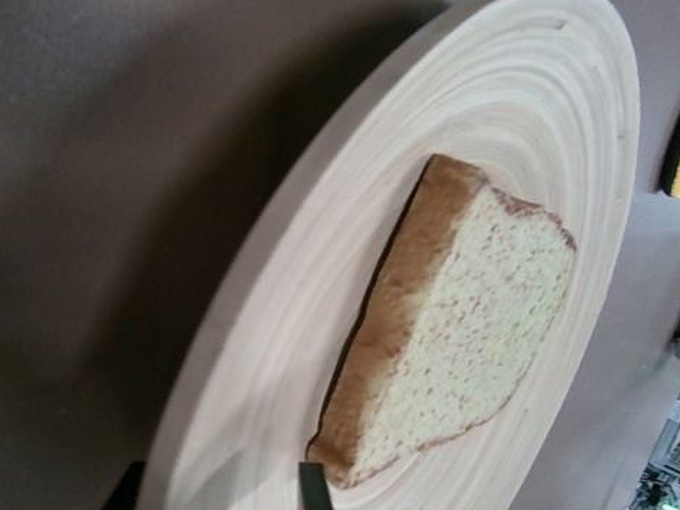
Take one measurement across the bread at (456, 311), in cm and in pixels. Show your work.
Real size: about 10.9 cm
Opposite edges: (380, 471), (511, 198)
Size in the image = sqrt((511 - 380)^2 + (471 - 198)^2) = 303 px
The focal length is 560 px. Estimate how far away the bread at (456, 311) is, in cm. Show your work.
Depth = focal length * real size / size in the image = 560 * 10.9 / 303 = 20.1 cm
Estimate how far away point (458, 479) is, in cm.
30.4
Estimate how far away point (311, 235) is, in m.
0.13
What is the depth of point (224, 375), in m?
0.11
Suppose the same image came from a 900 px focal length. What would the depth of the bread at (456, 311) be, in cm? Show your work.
Depth = focal length * real size / size in the image = 900 * 10.9 / 303 = 32.4 cm
